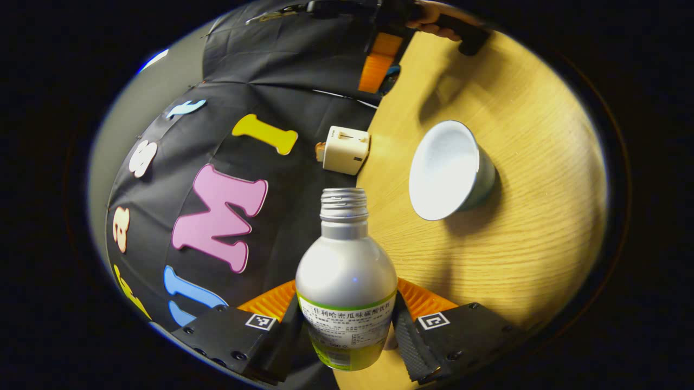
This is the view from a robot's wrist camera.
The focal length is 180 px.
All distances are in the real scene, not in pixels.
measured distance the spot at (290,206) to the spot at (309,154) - 25 cm.
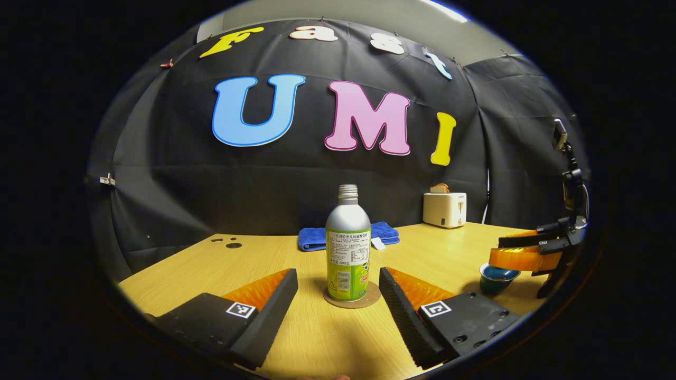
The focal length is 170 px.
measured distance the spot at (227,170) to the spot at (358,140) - 43 cm.
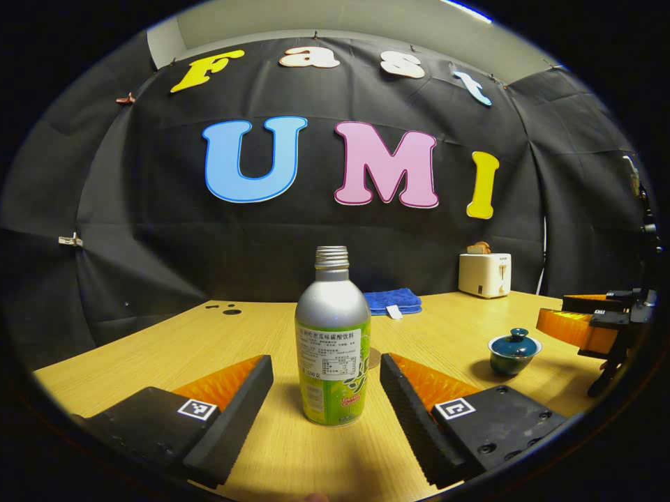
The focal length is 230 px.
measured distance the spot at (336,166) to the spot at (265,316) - 47 cm.
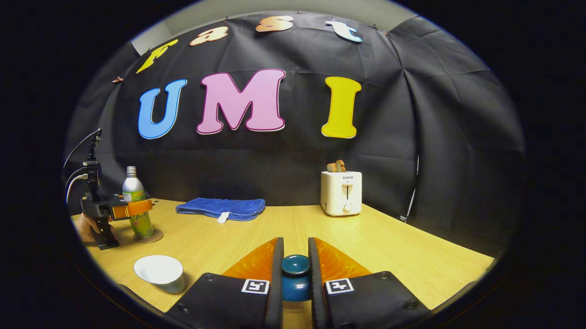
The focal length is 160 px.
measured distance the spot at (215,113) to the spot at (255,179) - 36 cm.
